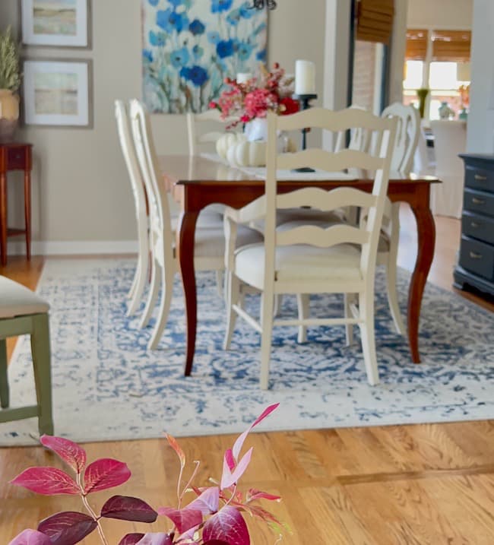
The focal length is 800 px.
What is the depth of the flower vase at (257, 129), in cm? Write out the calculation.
Opposite edges: (255, 118), (255, 141)
Actual size ≈ 11.0 cm
Size in pixels = 141 - 118 = 23 px
Depth = focal length · actual size / size in pixels = 800 · 11.0 / 23 = 382.6 cm
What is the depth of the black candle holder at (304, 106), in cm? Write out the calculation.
Opposite edges: (306, 93), (306, 172)
Actual size ≈ 36.6 cm
Size in pixels = 172 - 93 = 79 px
Depth = focal length · actual size / size in pixels = 800 · 36.6 / 79 = 370.6 cm
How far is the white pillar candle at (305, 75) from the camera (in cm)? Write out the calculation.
Opposite edges: (304, 60), (304, 95)
Actual size ≈ 16.4 cm
Size in pixels = 95 - 60 = 35 px
Depth = focal length · actual size / size in pixels = 800 · 16.4 / 35 = 374.9 cm
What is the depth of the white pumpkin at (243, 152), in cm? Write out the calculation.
Opposite edges: (226, 153), (265, 154)
Actual size ≈ 17.9 cm
Size in pixels = √((265 - 226)² + (154 - 153)²) = 39 px
Depth = focal length · actual size / size in pixels = 800 · 17.9 / 39 = 367.2 cm
